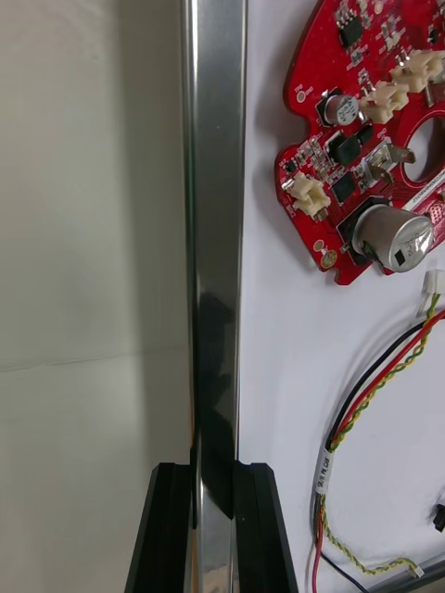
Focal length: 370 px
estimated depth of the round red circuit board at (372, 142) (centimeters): 11.3
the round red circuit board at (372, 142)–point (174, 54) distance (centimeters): 6.4
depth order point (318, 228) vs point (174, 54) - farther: point (318, 228)
